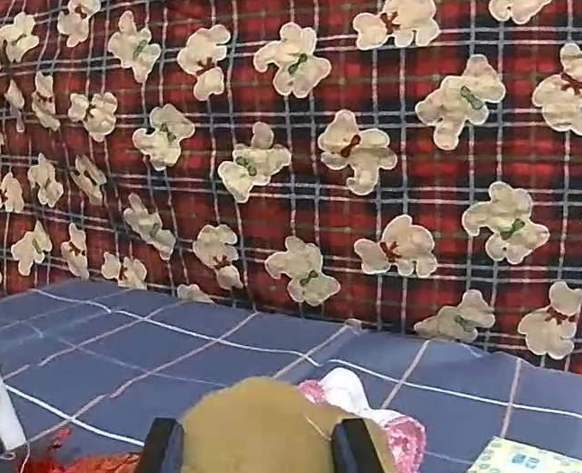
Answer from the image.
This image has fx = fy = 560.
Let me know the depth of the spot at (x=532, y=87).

41.8 centimetres

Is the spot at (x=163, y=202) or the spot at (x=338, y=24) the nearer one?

the spot at (x=338, y=24)

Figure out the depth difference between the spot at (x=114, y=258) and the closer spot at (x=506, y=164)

22.4 centimetres

